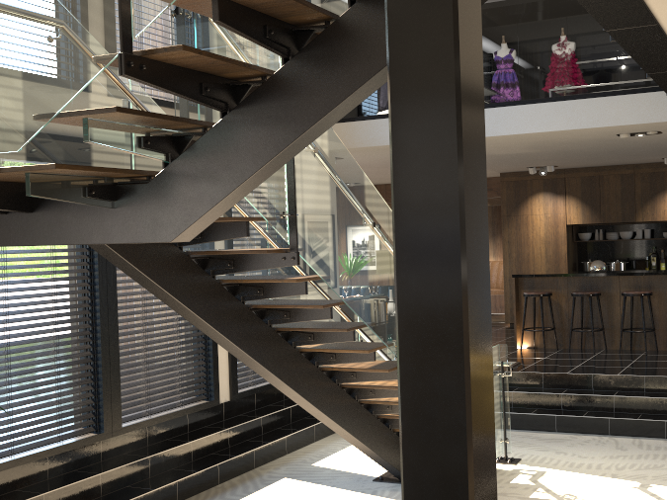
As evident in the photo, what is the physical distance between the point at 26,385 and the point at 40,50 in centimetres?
421

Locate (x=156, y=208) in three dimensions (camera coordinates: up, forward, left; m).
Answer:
(0.17, 3.56, 0.70)

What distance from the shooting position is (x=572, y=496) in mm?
6897

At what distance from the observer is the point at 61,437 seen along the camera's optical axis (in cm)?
707

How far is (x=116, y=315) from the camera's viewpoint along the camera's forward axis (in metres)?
7.53

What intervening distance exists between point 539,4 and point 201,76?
3157cm

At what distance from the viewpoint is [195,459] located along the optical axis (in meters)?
8.00

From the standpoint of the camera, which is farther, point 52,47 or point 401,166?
point 52,47

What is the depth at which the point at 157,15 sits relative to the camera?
291 cm

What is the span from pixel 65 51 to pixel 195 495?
17.2 feet

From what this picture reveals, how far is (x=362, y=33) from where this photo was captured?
10.2 ft

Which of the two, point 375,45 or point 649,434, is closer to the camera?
point 375,45

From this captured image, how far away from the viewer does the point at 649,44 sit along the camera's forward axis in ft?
16.9

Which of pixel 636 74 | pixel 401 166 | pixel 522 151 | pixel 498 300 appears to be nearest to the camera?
pixel 401 166

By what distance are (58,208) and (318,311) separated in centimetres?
207

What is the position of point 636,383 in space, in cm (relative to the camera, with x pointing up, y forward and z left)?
(-146, 931, -330)

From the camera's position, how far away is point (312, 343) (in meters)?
5.86

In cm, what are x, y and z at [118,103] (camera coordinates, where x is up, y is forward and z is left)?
(87, 534, 128)

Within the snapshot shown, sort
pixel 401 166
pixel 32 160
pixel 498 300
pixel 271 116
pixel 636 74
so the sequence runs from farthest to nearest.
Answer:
1. pixel 636 74
2. pixel 498 300
3. pixel 32 160
4. pixel 271 116
5. pixel 401 166

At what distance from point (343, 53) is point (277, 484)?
5380 millimetres

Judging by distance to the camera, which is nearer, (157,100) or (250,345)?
(250,345)

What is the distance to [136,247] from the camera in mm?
4610

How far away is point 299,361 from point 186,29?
8.35 feet
